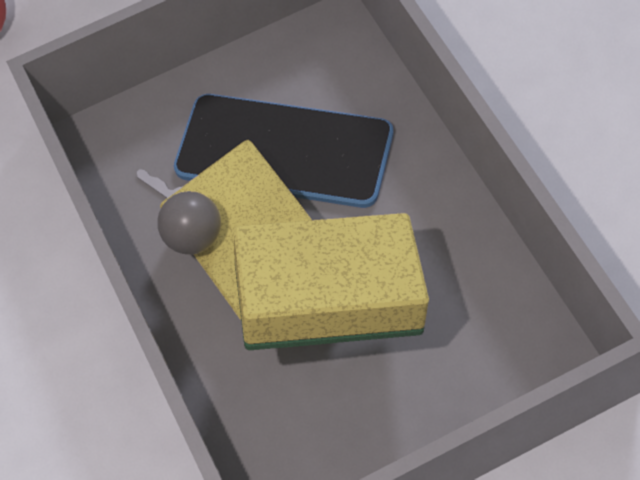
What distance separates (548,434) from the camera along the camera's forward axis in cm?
78.8

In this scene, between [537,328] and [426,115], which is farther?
[426,115]

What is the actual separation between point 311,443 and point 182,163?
8.73 inches

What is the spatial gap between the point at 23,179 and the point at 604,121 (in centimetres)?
40.7

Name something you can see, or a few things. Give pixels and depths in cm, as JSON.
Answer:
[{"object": "sponge", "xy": [329, 281], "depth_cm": 75.9}, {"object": "ball", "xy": [189, 222], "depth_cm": 80.3}]

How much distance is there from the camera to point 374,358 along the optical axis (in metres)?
0.832

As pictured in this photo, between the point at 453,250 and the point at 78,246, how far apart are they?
25.4 centimetres

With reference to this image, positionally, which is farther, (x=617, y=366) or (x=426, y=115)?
(x=426, y=115)

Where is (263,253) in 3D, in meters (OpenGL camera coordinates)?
(-0.033, -0.008, -0.771)

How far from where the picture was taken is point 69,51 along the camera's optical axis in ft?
2.924

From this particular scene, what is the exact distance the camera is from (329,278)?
761 mm

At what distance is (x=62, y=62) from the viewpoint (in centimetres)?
89.7

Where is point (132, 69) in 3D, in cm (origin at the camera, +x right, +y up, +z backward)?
(-13.4, 12.1, -93.6)

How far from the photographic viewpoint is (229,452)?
31.97 inches

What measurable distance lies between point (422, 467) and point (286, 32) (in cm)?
37.3

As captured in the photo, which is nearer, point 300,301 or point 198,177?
point 300,301

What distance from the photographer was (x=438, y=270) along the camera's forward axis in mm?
858

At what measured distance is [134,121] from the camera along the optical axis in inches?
36.91
